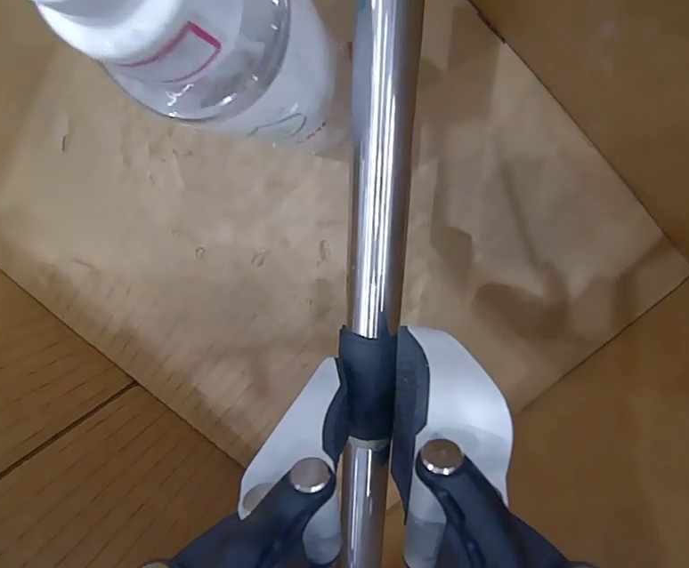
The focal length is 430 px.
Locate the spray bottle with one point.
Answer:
[223,48]

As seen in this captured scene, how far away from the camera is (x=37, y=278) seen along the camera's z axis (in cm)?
22.4

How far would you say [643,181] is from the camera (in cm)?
14.8

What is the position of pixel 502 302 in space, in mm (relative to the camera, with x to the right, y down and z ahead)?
(69, 9, 187)

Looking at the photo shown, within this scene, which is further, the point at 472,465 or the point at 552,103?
the point at 552,103

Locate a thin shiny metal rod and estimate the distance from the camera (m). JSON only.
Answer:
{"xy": [377, 139], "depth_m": 0.098}

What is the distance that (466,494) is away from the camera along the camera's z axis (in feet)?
0.23

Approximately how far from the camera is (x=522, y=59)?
0.16 m

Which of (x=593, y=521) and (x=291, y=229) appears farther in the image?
(x=291, y=229)

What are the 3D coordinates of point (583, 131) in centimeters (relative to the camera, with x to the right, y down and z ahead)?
(9.3, -6.0, 16.4)

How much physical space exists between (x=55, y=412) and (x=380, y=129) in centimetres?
18.1

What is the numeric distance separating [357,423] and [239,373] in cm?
11.9

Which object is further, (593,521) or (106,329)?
(106,329)

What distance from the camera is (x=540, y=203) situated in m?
0.18

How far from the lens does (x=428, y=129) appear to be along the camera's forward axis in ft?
0.58

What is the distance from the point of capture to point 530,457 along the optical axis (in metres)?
0.17

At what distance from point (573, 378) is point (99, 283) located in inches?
9.02

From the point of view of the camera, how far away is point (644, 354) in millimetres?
154

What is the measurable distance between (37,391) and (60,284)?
0.06m
